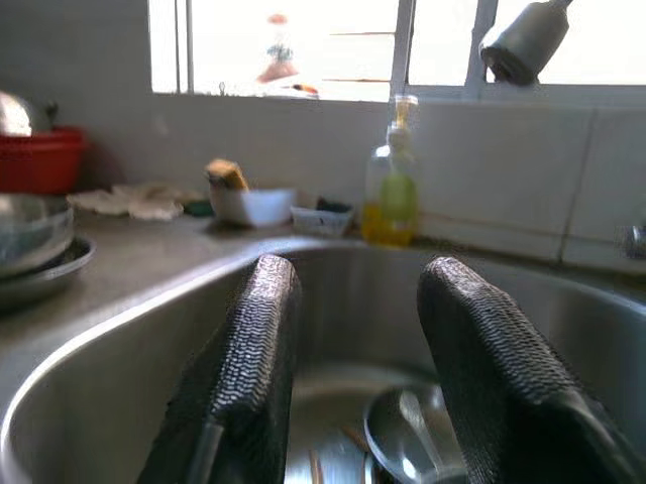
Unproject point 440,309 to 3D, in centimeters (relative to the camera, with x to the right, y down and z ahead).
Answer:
(2.5, 1.5, 8.8)

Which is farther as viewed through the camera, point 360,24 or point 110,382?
point 360,24

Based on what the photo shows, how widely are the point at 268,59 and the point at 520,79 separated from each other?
73.6 cm

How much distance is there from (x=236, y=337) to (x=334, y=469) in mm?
440

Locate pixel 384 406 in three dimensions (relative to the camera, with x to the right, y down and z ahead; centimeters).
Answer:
(7.3, 20.5, 49.0)

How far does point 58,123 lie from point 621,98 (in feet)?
3.398

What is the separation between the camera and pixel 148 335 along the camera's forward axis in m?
0.332

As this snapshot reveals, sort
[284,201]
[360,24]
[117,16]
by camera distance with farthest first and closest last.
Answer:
[360,24]
[117,16]
[284,201]

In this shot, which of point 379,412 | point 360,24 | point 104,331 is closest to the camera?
point 104,331

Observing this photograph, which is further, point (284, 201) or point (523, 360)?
point (284, 201)

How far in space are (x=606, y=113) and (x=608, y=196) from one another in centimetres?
9.6

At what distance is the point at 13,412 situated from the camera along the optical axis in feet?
0.690

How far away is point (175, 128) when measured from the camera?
2.526 feet

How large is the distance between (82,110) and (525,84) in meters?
0.878

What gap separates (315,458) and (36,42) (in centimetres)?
99.2

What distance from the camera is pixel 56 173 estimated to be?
2.340 feet

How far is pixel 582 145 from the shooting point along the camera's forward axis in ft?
1.588

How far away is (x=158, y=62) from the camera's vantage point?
0.786m

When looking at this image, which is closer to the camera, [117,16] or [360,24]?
[117,16]

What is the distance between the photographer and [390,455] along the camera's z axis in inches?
17.14

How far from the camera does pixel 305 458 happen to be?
0.447 meters

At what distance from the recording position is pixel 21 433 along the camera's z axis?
0.688 ft

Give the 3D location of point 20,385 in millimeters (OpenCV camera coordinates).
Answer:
(-170, 83, 228)
